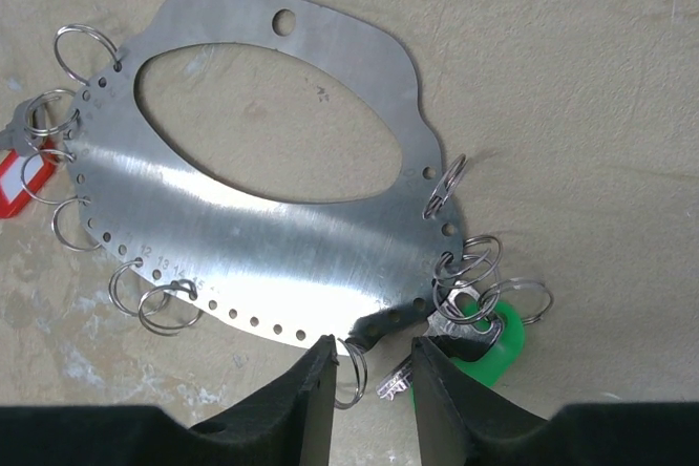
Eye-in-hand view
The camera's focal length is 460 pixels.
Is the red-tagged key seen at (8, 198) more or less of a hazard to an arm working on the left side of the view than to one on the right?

more

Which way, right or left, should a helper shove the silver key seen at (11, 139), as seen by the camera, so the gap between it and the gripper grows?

left

